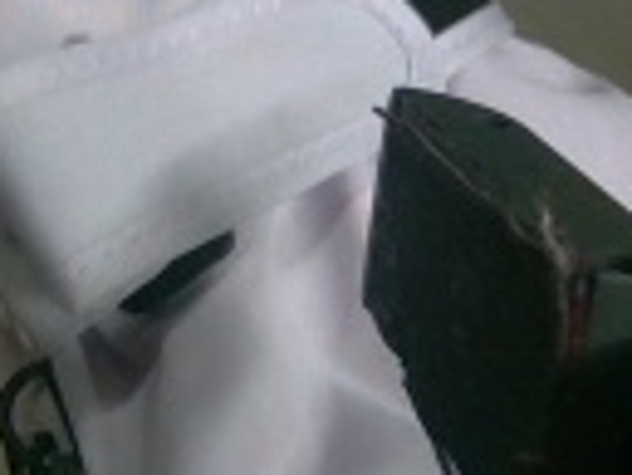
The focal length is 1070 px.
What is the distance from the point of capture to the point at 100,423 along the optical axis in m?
0.102

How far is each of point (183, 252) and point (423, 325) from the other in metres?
0.022

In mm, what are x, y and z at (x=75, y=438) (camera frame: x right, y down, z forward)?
(-23, 19, 102)

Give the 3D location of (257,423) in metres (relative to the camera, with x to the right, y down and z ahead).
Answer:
(-0.006, 0.018, 0.107)

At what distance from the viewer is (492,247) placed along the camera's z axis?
0.273 ft

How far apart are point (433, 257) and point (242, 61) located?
39 mm

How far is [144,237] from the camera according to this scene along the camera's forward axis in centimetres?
9.7

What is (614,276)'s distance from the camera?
7.6 cm

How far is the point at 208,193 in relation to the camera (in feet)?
0.342

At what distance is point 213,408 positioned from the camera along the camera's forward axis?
105mm

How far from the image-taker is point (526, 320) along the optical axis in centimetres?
8.1

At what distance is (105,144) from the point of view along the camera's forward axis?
0.099 meters

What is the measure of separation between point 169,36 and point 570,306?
53 mm

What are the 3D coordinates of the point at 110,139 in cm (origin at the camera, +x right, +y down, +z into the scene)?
(-1.9, -0.9, 9.9)

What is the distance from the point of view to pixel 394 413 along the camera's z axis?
0.382 ft
